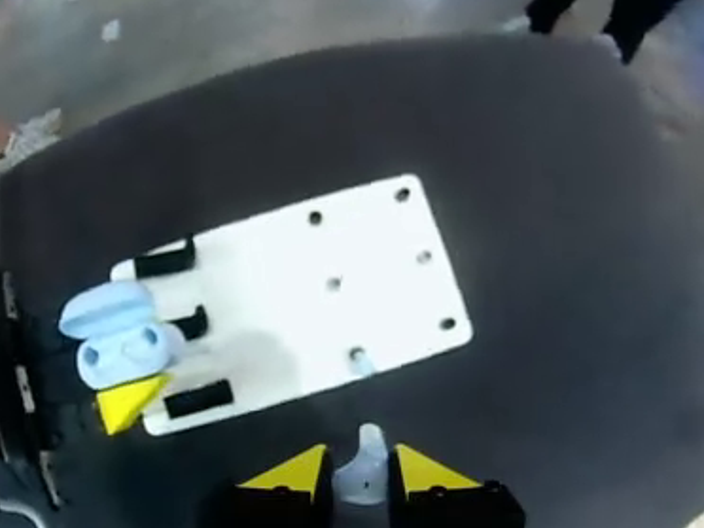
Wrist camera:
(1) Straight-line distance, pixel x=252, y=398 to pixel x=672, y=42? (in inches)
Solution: 93.0 inches
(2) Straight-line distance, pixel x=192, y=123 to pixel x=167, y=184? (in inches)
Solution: 2.8 inches
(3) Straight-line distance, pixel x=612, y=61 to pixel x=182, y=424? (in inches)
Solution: 26.0 inches
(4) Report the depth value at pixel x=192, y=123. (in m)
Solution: 0.374 metres
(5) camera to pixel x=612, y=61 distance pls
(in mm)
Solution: 412 millimetres
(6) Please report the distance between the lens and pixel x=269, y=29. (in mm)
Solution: 1290 millimetres
